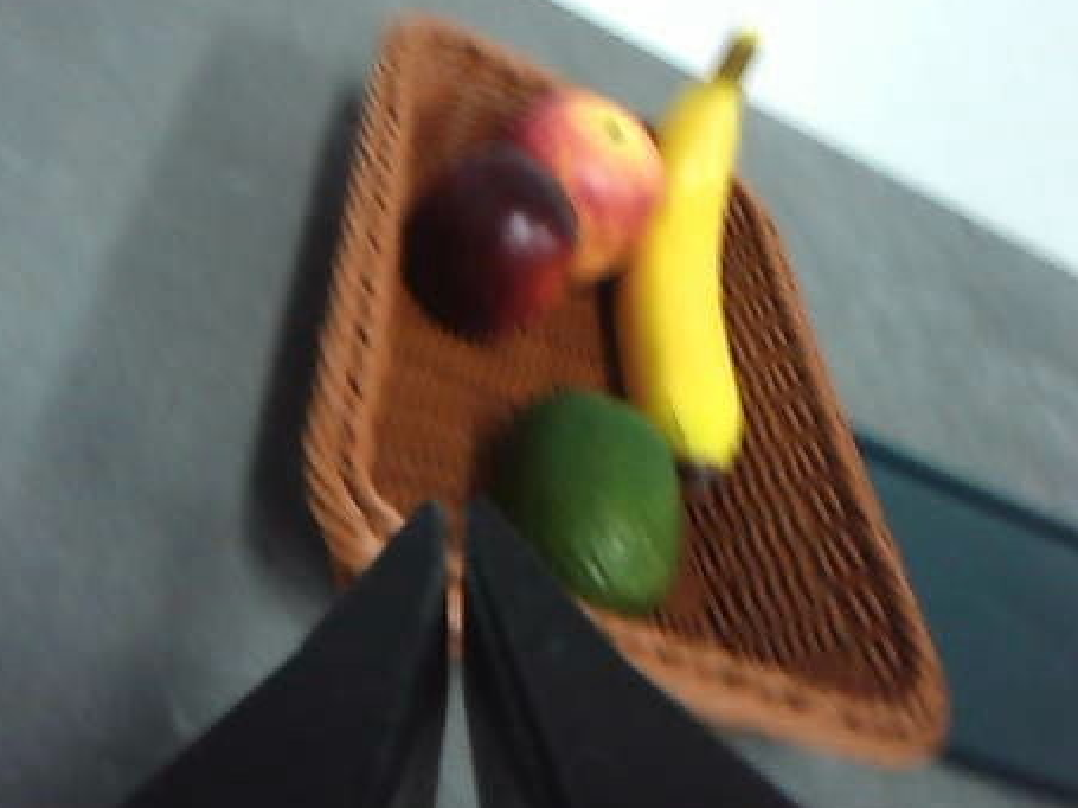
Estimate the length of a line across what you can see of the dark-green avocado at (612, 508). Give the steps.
Physical span ≈ 6.4 cm
Edges: (527, 408), (674, 581)
Apparent span = √((674 - 527)² + (581 - 408)²) = 227 px
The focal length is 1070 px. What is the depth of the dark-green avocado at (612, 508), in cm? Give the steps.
Depth = focal length · physical span / apparent span = 1070 · 6.4 / 227 = 30.2 cm
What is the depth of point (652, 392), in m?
0.383
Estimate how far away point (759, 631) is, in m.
0.343
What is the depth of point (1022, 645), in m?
0.454
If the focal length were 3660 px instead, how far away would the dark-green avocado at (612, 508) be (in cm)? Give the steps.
Depth = focal length · physical span / apparent span = 3660 · 6.4 / 227 = 103.2 cm
